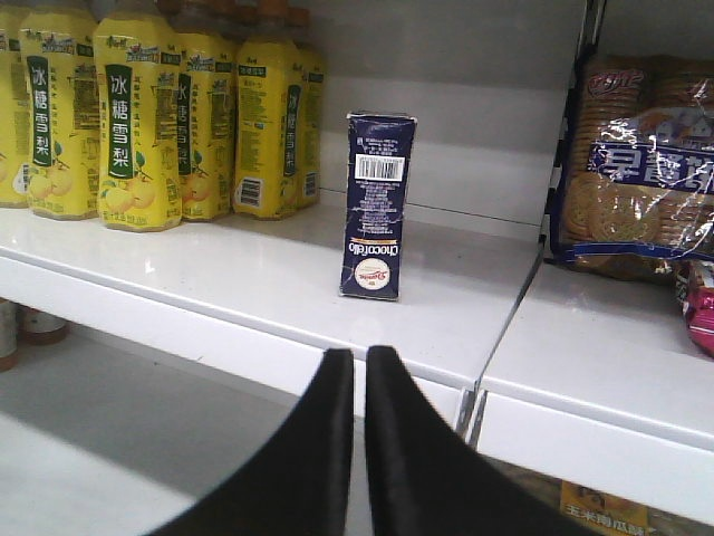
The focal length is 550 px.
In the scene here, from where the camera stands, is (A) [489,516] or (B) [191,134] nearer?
(A) [489,516]

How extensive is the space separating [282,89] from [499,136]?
8.95 inches

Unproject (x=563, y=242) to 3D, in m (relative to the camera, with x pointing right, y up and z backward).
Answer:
(0.180, 0.008, -0.486)

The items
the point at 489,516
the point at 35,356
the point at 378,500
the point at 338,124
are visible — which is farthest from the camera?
the point at 35,356

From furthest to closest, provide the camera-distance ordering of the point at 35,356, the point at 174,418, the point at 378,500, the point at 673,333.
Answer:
1. the point at 35,356
2. the point at 174,418
3. the point at 673,333
4. the point at 378,500

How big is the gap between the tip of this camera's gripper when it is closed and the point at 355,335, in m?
0.20

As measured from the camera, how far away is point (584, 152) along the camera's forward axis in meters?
0.48

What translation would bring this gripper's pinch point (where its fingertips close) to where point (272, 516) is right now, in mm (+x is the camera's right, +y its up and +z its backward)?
(-9, 1, 61)

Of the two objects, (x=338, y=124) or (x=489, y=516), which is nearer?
(x=489, y=516)

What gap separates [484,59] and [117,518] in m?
0.59

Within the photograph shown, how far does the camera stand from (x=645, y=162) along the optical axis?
0.45 m

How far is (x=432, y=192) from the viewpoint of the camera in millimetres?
621

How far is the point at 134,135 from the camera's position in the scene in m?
0.46

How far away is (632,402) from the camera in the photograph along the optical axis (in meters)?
0.26

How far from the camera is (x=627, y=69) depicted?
459mm

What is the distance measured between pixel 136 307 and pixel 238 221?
0.21 m

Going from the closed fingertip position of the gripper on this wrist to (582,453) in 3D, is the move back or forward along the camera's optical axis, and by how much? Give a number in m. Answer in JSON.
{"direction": "forward", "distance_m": 0.123}

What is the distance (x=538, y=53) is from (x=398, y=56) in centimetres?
14.5

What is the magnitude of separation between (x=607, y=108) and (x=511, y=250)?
15.5cm

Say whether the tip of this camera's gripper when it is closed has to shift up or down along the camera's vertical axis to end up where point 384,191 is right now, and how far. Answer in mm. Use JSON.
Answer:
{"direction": "up", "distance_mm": 68}

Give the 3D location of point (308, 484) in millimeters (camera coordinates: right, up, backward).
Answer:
(-6, -28, -68)

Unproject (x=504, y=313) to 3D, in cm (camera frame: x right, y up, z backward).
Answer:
(9.9, -4.2, -37.6)

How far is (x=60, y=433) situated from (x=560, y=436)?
650 millimetres

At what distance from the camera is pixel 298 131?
585 mm

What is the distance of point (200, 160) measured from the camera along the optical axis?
516mm

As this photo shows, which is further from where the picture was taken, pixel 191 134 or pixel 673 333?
pixel 191 134

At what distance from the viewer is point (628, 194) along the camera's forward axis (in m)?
0.45
